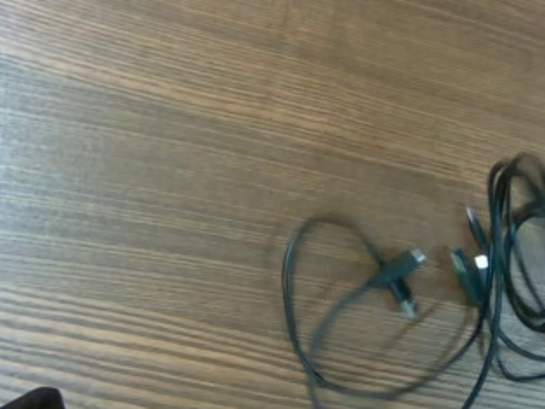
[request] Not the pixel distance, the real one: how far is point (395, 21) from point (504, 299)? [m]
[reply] Approx. 0.198 metres.
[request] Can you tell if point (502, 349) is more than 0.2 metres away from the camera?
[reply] Yes.
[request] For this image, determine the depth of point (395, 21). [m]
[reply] Approx. 0.363 metres.
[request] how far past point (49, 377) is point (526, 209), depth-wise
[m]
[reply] Approx. 0.048 metres.
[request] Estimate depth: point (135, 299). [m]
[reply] Approx. 0.329 metres.
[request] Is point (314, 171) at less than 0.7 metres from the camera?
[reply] Yes.
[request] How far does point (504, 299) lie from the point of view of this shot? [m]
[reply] Approx. 0.362 metres.
